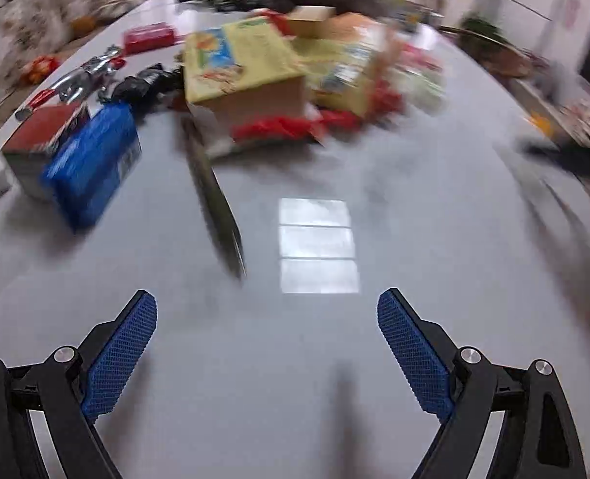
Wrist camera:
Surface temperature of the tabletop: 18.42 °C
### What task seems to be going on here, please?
The gripper seems to be open over a table, perhaps about to pick up one of the items there.

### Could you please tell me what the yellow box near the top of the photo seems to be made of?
It seems to be made of cardboard.

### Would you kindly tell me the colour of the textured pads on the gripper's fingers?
Dark blue

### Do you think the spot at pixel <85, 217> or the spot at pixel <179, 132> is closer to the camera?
The spot at pixel <85, 217>

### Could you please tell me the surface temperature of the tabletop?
18.42 °C

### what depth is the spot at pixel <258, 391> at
0.121 m

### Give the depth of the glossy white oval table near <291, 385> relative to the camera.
0.125 m

